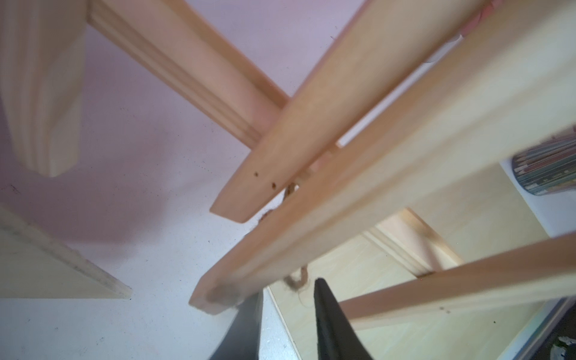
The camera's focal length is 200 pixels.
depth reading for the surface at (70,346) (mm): 209
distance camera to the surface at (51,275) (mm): 132
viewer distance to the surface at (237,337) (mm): 62
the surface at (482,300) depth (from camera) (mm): 80
